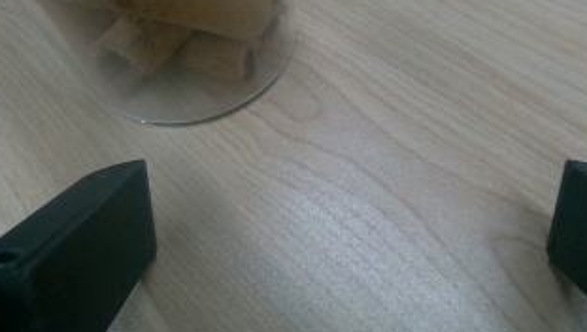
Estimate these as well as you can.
1. If you measured from the camera, would the point at 361,310 or the point at 519,87 be closer?
point at 361,310
2. How far apart are the point at 523,325 and the point at 251,327 in real space, point to point, in centimetres? Digits only.
5.9
3. Of the point at 78,265 and the point at 319,148, which has the smaller depth?
point at 78,265
4. Estimate depth: the point at 416,291. I need it in centimetres. Digits only.
9.2
5. Distance of the point at 523,325 from the lens, in centimetres? Digits only.
8.7
6. How far are the point at 319,148 and the point at 416,291 from each other, in centimetres? Digits only.
4.2
